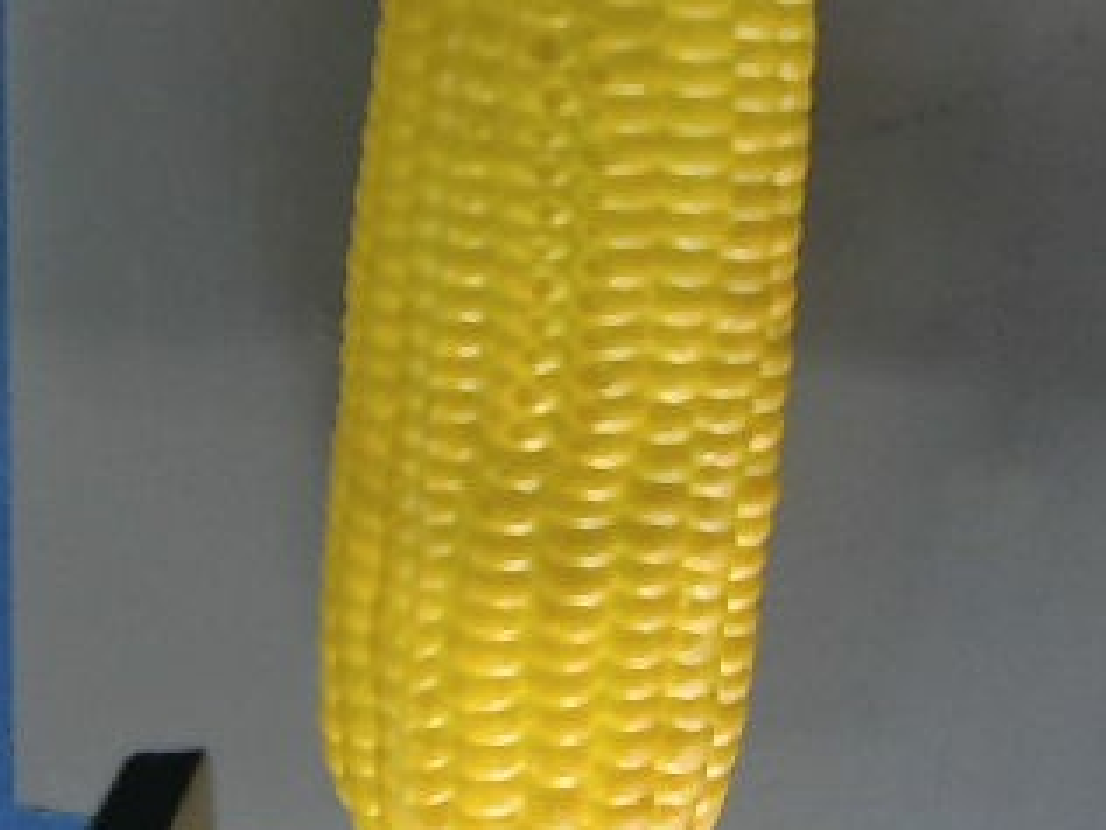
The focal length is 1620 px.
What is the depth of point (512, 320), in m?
0.16
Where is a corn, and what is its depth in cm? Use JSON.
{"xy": [586, 124], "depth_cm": 15.9}
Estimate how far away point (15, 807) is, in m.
0.24
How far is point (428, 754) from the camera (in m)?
0.17
